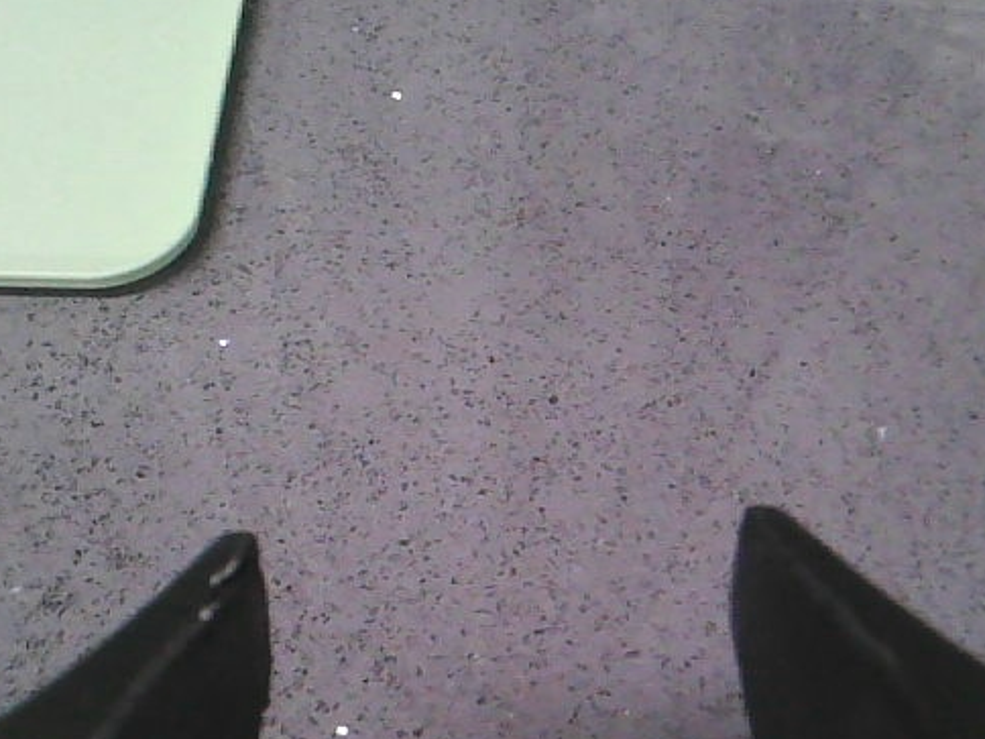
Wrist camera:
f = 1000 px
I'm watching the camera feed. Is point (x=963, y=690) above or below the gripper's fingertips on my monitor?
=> below
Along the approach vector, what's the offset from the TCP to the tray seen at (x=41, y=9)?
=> roughly 37.4 centimeters
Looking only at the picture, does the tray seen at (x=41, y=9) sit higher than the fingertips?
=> yes
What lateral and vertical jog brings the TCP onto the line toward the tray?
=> left 20.7 centimeters, up 4.3 centimeters
